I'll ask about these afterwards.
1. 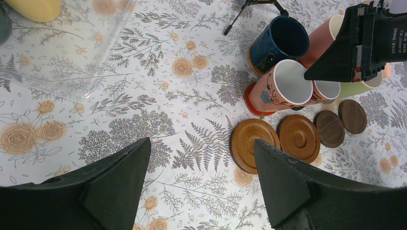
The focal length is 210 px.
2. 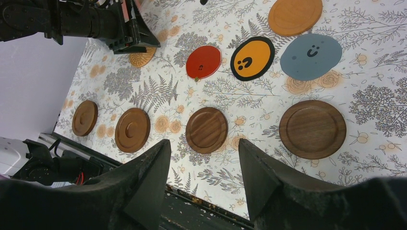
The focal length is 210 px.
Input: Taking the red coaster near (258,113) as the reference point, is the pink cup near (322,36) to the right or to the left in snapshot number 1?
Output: Right.
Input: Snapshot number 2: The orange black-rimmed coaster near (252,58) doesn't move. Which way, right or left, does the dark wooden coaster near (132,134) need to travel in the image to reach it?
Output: Right.
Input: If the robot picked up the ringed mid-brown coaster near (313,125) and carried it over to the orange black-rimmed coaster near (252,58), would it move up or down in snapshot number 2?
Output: Up.
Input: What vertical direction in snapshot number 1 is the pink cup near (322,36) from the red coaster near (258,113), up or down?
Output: Up.
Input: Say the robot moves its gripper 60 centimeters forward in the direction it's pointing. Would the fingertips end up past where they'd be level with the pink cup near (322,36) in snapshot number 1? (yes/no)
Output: Yes.
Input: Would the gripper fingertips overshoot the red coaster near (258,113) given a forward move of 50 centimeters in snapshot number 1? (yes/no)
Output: Yes.
